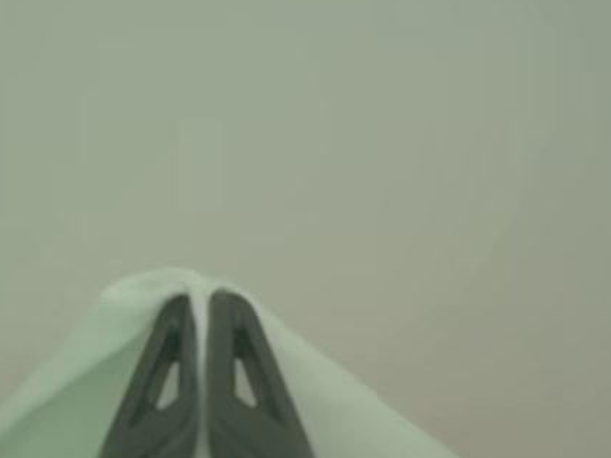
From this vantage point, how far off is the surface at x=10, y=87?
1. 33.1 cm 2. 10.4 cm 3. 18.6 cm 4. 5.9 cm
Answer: 3
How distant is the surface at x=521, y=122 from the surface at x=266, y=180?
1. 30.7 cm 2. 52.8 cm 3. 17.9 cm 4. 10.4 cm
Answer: 4
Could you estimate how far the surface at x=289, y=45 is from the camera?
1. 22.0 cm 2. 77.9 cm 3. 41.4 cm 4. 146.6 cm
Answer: 1
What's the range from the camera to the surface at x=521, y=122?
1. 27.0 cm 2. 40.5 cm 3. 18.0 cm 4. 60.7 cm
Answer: 1
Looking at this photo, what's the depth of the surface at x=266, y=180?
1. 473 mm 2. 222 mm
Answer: 2
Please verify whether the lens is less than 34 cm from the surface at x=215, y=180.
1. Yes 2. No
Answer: 1
